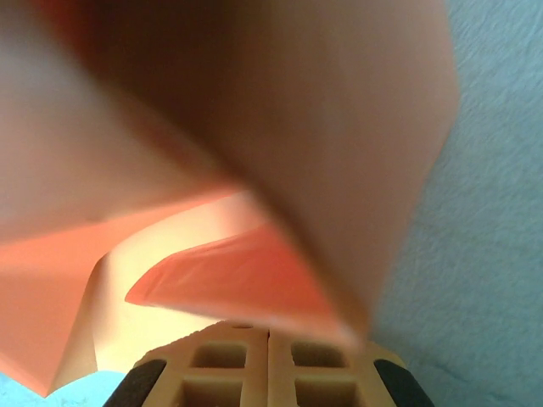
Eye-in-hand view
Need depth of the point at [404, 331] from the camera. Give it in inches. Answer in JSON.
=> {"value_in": 3.0}
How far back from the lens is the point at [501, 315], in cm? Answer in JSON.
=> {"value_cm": 6.4}
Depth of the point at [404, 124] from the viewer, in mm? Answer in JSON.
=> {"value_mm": 71}
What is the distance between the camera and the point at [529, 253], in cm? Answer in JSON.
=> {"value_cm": 6.1}
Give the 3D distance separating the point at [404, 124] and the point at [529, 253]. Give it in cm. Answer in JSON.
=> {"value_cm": 3.4}
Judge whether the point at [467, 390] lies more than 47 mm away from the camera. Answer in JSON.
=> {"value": true}
